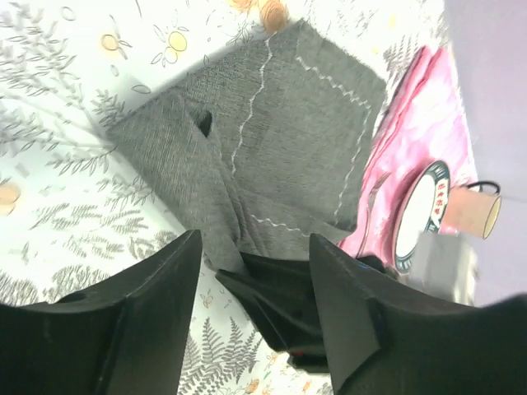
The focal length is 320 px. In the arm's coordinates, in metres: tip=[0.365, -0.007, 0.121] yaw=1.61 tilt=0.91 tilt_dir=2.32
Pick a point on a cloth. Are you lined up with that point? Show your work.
Cloth: pixel (239, 147)
Going straight down, the gripper lands at: (160, 195)
Error right in the image ≈ 0.072 m
Error up in the image ≈ 0.021 m
Image right, in the arm's axes = (cos(yaw), sin(yaw)) = (cos(1.61), sin(1.61)) = (-0.039, 0.999)
Image up, in the arm's axes = (-sin(yaw), cos(yaw)) = (-0.999, -0.039)
Move = error right × image right + error up × image up = 0.072 × (-0.039, 0.999) + 0.021 × (-0.999, -0.039) = (-0.024, 0.071) m
Target = tip + move = (0.365, -0.007) + (-0.024, 0.071) = (0.341, 0.064) m
Distance to move = √((-0.024)² + 0.071²) = 0.075 m
Lined up (within 0.02 m)? 0.075 ≥ 0.02, so no
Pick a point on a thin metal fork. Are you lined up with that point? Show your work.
Thin metal fork: pixel (384, 176)
Going straight down, the gripper lands at: (160, 195)
Error right in the image ≈ 0.322 m
Error up in the image ≈ -0.048 m (measured in the arm's xy plane; from this camera angle, the point appears above the landing spot)
Image right, in the arm's axes = (cos(yaw), sin(yaw)) = (cos(1.61), sin(1.61)) = (-0.039, 0.999)
Image up, in the arm's axes = (-sin(yaw), cos(yaw)) = (-0.999, -0.039)
Move = error right × image right + error up × image up = 0.322 × (-0.039, 0.999) + (-0.048) × (-0.999, -0.039) = (0.035, 0.324) m
Target = tip + move = (0.365, -0.007) + (0.035, 0.324) = (0.400, 0.317) m
Distance to move = √(0.035² + 0.324²) = 0.326 m
Lined up (within 0.02 m)? 0.326 ≥ 0.02, so no
